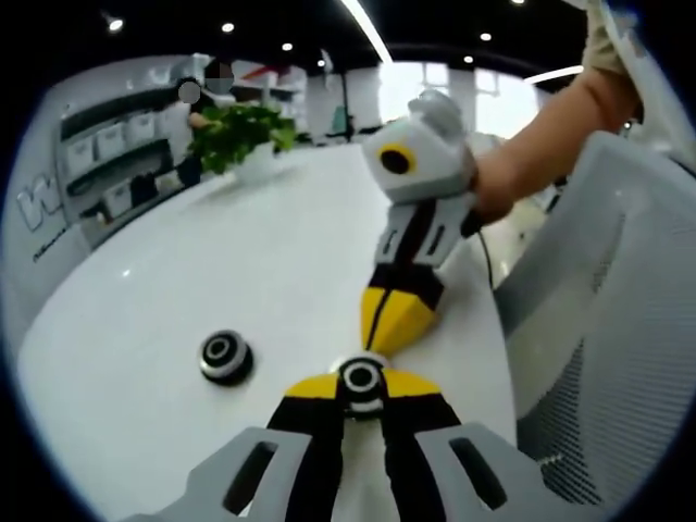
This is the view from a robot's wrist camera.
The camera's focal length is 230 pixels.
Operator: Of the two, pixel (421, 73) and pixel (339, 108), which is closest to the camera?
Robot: pixel (339, 108)
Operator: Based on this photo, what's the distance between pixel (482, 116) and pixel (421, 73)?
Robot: 145.1 centimeters
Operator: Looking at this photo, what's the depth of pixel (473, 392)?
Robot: 12.1 centimeters
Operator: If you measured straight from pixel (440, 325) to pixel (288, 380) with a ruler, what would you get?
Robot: 12.1 centimeters
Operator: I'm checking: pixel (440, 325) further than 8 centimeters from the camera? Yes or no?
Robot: yes
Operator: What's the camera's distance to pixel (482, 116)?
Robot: 331.2 centimeters
